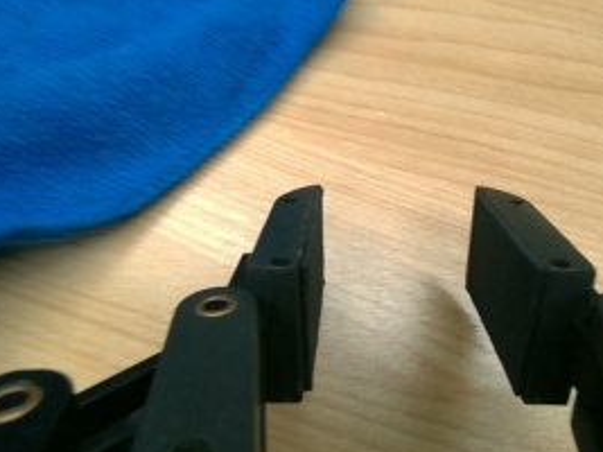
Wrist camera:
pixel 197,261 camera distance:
134 mm
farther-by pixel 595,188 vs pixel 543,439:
34 mm
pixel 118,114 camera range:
143 mm
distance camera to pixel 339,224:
139 mm
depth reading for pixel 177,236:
137 mm
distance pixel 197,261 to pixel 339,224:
40 mm
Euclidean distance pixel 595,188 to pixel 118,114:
144 mm
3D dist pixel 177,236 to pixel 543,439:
105 mm
